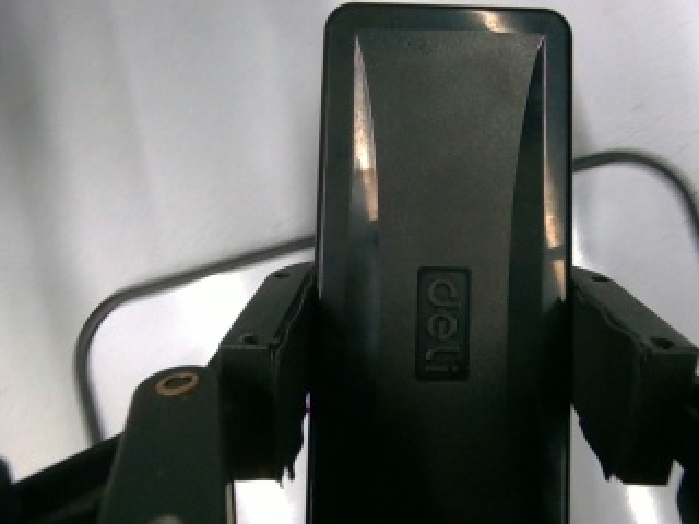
Which has the lower depth value, point <33, 145> or the spot located at <444, 271>? The spot located at <444, 271>
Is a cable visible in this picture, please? Yes, it is.
Depth estimate for point <638, 186>, please. 4.5 inches
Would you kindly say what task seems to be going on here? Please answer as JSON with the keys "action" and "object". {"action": "gripping or picking up", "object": "black rectangular item marked deli"}
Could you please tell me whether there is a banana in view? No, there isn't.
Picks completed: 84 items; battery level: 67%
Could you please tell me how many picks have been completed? 84 items
How far into the scene is point <153, 38>, counting from the camera? 5.1 inches
